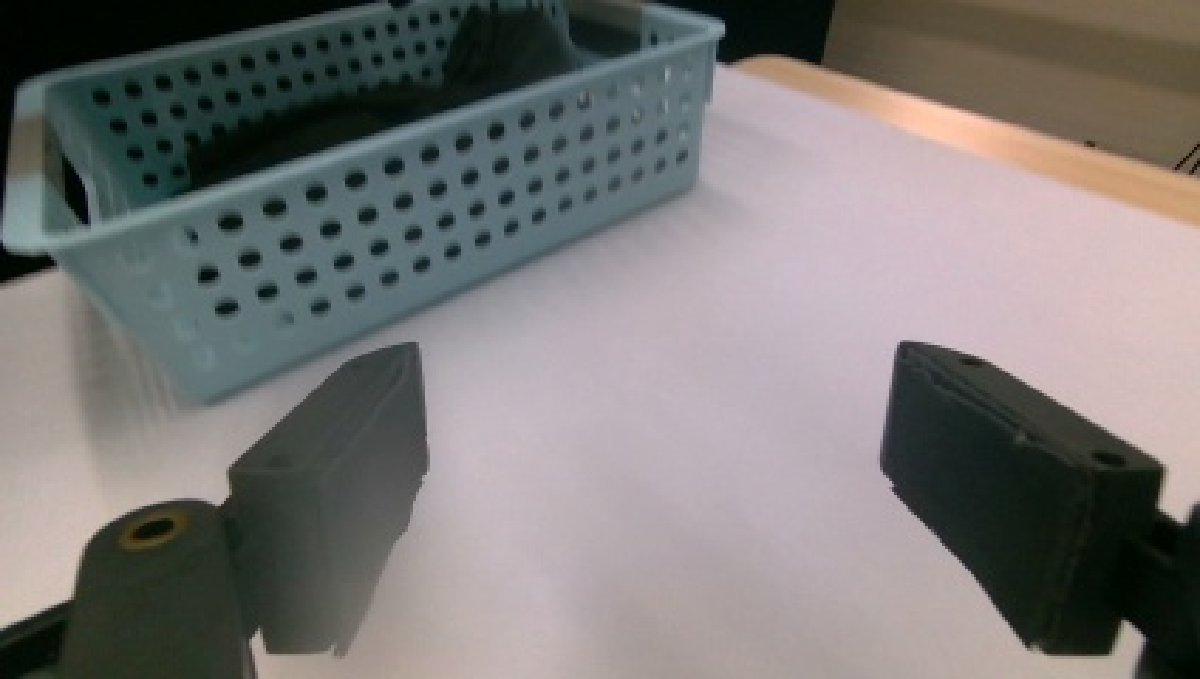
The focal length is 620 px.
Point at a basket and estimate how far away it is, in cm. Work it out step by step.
Location: (425, 213)
Opposite edges: (50, 254), (703, 117)
Size in the image = √((703 − 50)² + (254 − 117)²) = 667 px
Physical size ≈ 26.8 cm
Depth = focal length × physical size ÷ size in the image = 620 × 26.8 ÷ 667 = 24.9 cm
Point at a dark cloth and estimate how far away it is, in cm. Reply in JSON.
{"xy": [510, 43], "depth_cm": 40.0}
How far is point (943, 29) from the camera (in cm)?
129.8
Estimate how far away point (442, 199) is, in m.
0.25
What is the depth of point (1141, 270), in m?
0.27
